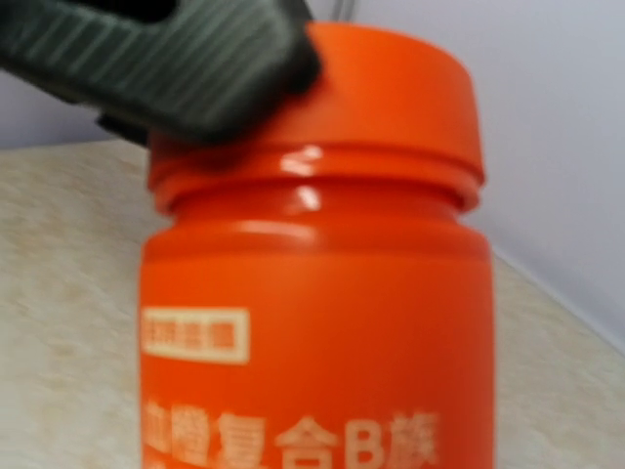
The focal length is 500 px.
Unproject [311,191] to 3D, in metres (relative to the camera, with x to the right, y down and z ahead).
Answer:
(0.000, -0.005, 0.055)

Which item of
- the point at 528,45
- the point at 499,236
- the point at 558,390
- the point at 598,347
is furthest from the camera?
the point at 499,236

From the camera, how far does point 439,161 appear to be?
6.0 cm

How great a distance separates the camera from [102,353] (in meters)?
0.396

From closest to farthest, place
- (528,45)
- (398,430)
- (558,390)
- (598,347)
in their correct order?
(398,430), (558,390), (598,347), (528,45)

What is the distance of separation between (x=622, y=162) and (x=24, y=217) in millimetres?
712

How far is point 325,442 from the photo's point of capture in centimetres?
4.7

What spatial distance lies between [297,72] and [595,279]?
0.673m

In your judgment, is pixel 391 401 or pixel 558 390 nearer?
pixel 391 401

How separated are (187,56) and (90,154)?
2.280 feet

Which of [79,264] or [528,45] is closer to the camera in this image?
[79,264]

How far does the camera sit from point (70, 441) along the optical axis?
1.059 feet

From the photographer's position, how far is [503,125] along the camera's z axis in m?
0.679

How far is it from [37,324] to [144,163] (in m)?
0.330

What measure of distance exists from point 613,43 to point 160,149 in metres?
0.653

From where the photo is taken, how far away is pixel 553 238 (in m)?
0.642

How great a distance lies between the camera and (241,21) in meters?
0.046

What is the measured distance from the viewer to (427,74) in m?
0.062

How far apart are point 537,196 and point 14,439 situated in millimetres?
660

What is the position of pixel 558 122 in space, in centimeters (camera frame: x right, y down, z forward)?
(33.2, -14.9, 61.1)

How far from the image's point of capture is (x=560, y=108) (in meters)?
0.606

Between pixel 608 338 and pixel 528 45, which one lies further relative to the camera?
pixel 528 45

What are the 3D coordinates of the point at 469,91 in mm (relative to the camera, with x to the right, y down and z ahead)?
(23, -20, 67)
